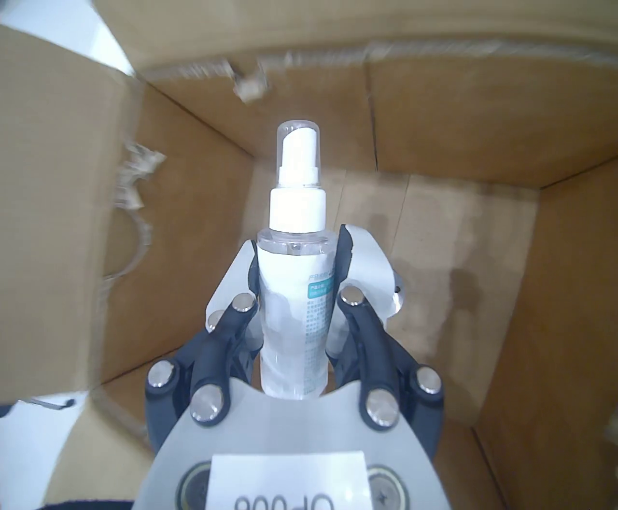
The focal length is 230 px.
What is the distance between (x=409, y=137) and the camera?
0.15m

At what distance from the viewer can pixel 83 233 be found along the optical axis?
14.3 centimetres

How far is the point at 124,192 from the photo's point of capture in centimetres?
15.5

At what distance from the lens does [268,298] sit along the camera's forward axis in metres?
0.10

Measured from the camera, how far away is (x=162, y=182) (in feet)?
0.58

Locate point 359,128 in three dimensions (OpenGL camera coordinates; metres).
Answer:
(0.039, 0.081, -0.153)

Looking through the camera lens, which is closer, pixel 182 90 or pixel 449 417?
pixel 182 90

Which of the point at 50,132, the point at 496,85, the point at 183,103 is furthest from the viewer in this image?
the point at 183,103

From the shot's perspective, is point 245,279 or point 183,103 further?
point 183,103

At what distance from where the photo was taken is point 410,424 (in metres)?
0.06

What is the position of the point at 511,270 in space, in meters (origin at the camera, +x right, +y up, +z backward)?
(0.183, -0.018, -0.191)

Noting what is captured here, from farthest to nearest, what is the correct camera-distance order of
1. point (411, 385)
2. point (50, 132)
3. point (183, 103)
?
1. point (183, 103)
2. point (50, 132)
3. point (411, 385)

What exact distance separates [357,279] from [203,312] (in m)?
0.21

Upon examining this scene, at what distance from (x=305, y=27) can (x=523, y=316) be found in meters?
0.24

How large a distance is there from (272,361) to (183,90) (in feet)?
0.58

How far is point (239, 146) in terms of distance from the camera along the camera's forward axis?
0.803ft

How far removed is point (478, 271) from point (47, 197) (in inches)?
12.61

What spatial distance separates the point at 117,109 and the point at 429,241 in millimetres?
263

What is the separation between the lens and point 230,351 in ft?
0.23

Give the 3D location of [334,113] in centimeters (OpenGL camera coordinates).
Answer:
(2.1, 8.4, -14.1)

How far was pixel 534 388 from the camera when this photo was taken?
141mm

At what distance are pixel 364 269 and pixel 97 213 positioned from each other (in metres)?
0.17

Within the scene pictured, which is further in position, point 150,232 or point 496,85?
point 150,232
